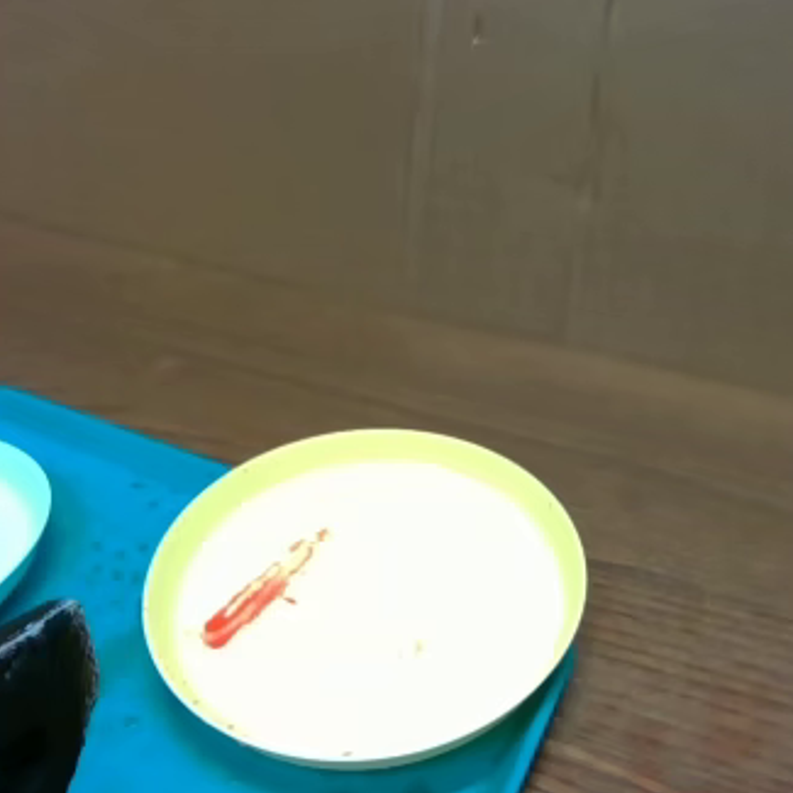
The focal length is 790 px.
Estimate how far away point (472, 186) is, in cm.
63.7
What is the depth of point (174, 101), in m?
0.720
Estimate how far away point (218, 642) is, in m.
0.319
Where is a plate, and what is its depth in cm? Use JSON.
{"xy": [364, 584], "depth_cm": 35.3}
